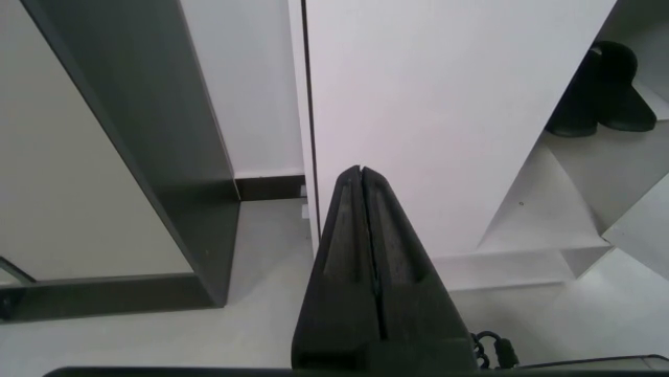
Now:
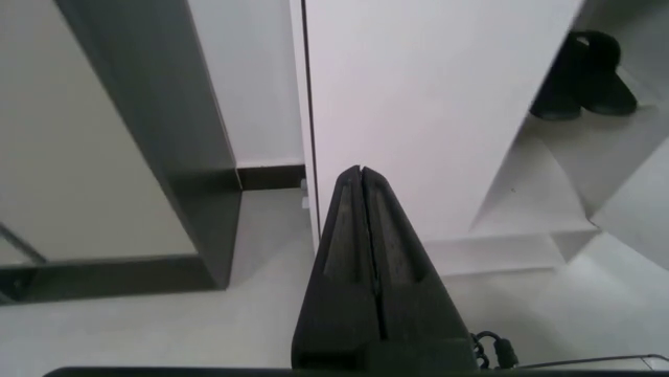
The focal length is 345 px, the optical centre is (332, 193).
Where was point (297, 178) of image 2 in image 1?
[297, 189]
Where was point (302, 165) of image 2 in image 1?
[302, 175]
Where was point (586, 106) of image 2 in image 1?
[603, 122]
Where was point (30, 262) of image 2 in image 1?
[19, 282]
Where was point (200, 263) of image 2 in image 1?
[196, 281]
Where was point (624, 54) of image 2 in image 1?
[640, 66]
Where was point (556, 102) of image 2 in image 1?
[571, 117]
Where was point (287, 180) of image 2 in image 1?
[287, 191]
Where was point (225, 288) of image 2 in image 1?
[223, 305]
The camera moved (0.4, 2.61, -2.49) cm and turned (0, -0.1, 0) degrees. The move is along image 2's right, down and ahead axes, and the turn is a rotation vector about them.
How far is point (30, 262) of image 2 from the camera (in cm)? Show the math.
Match in image 1: (19, 282)
Lens distortion: small
With the camera's turn undone = (19, 282) rotated by (0, 0.1, 0) degrees = (20, 282)
Parallax in y = 282 - 262 = 20 px
Pixels from centre = 282 - 193 = 89 px
Depth = (focal length * move down - pixels from centre * move ahead) / parallax = (345 * 2.61 - 89 * (-2.49)) / 20 = (900.45 - (-221.61)) / 20 = 1122.06 / 20 = 56.1 cm
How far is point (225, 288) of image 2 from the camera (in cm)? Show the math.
Match in image 1: (223, 305)
Lens distortion: small
With the camera's turn undone = (223, 305) rotated by (0, 0.1, 0) degrees = (224, 305)
Parallax in y = 305 - 288 = 17 px
Pixels from centre = 305 - 193 = 112 px
Depth = (focal length * move down - pixels from centre * move ahead) / parallax = (345 * 2.61 - 112 * (-2.49)) / 17 = (900.45 - (-278.88)) / 17 = 1179.33 / 17 = 69.4 cm
